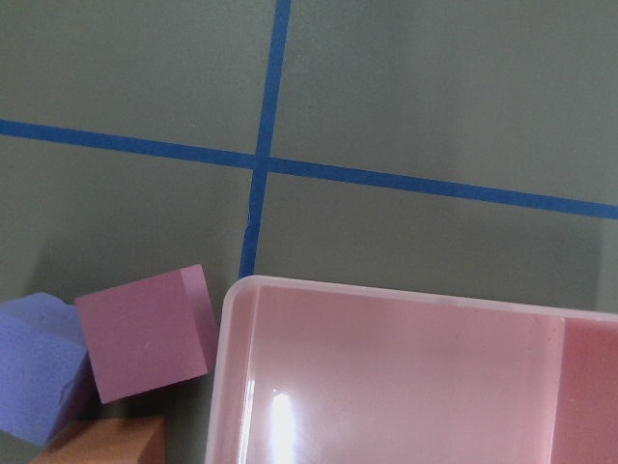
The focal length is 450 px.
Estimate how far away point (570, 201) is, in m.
0.322
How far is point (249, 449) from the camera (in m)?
0.305
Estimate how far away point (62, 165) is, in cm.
30.0
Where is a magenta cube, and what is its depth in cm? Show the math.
Position in the image: (151, 331)
Edge pixels: (137, 282), (165, 385)
Size in pixels = √((165 - 137)² + (385 - 282)²) = 107 px
Actual size ≈ 5.9 cm
Depth = focal length · actual size / size in pixels = 450 · 5.9 / 107 = 24.8 cm
